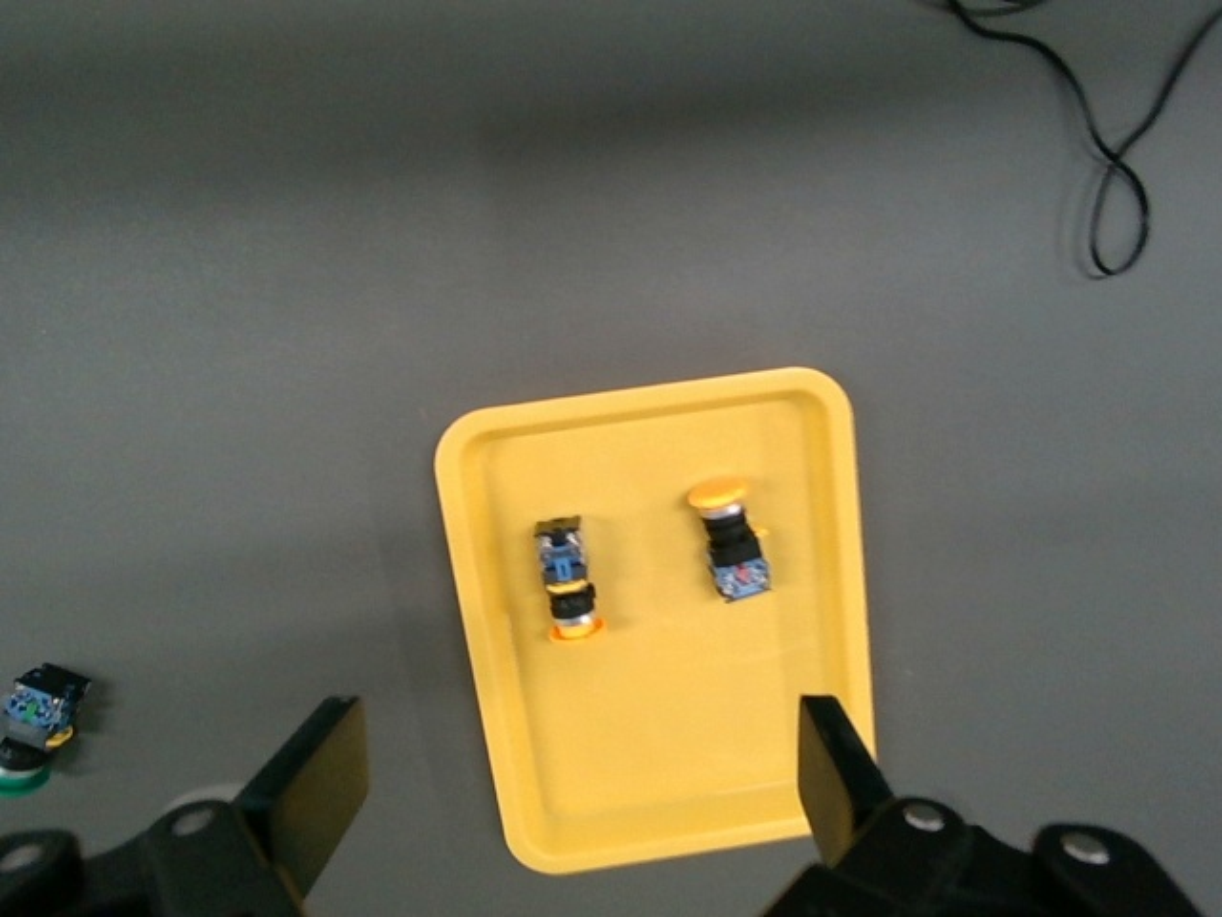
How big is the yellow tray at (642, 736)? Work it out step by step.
Actual size ≈ 26.6 cm
Edges: (470, 648), (863, 594)
Size in the image = sqrt((863 - 470)^2 + (648 - 594)^2) = 397 px
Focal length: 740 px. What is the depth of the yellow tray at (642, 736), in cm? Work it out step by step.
Depth = focal length * actual size / size in the image = 740 * 26.6 / 397 = 49.6 cm
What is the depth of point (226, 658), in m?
0.511
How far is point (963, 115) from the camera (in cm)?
46.8
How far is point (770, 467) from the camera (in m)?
0.503
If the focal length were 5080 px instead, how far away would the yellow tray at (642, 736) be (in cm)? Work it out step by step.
Depth = focal length * actual size / size in the image = 5080 * 26.6 / 397 = 340.4 cm
